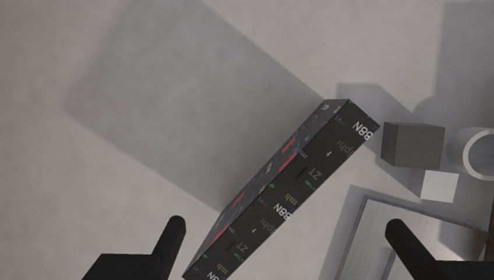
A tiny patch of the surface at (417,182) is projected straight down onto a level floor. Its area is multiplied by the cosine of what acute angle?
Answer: 90 deg
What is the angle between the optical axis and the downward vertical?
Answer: 13 deg
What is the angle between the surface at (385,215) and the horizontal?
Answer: 0 deg
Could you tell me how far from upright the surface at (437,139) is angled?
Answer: 90 deg
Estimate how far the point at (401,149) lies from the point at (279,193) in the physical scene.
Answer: 12.1 cm
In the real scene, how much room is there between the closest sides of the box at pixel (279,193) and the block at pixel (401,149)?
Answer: 3.7 cm
